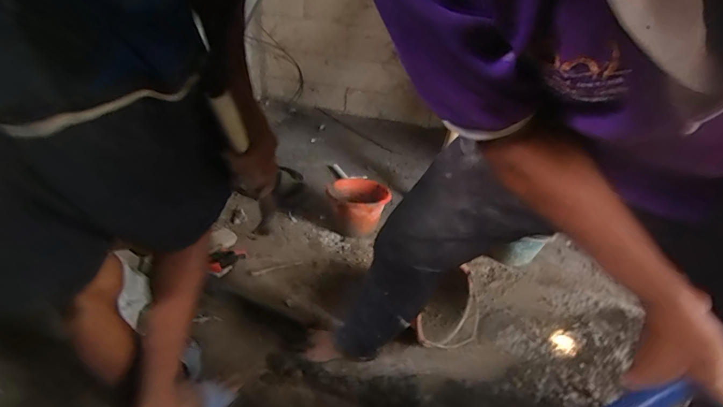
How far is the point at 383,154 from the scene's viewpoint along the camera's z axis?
2.02m

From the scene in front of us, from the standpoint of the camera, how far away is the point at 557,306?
1223 millimetres

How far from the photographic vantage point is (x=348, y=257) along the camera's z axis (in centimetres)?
135.3

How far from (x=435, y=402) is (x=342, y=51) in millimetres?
1942

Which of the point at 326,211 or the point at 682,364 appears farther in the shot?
the point at 326,211

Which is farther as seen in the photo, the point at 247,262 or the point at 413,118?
the point at 413,118

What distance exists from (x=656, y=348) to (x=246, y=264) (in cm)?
110.0

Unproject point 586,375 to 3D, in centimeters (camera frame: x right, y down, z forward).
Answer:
(55.3, 42.2, 94.0)

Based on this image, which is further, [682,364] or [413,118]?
[413,118]

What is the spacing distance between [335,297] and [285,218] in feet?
1.40

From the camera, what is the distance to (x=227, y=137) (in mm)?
505

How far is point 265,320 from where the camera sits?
103.8 centimetres

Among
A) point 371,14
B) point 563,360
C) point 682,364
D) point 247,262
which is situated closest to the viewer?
point 682,364

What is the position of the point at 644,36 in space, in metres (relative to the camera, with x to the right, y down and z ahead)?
(0.115, -0.068, 0.155)

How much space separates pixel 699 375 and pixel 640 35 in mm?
377

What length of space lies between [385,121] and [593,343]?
171.2cm

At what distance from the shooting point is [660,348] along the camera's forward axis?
0.38 m

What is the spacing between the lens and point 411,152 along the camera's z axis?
2.06m

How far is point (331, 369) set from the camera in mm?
966

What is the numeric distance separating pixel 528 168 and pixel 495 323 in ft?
2.88

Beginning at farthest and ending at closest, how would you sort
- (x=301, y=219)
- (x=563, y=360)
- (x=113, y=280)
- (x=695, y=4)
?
(x=301, y=219)
(x=563, y=360)
(x=113, y=280)
(x=695, y=4)

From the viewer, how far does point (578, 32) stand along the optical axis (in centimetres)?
21.8

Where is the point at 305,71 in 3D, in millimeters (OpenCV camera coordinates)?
(-333, -793, 2288)
